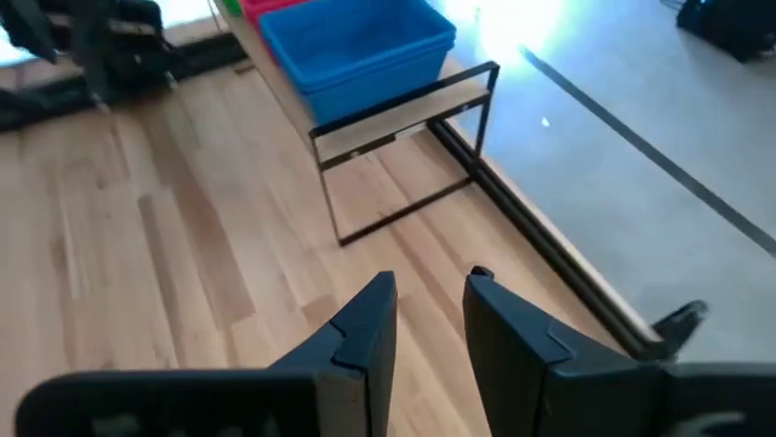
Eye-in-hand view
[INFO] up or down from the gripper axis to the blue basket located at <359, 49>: up
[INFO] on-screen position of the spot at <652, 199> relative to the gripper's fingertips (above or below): above
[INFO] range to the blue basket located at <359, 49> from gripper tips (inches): 15.2
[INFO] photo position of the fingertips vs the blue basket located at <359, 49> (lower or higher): lower
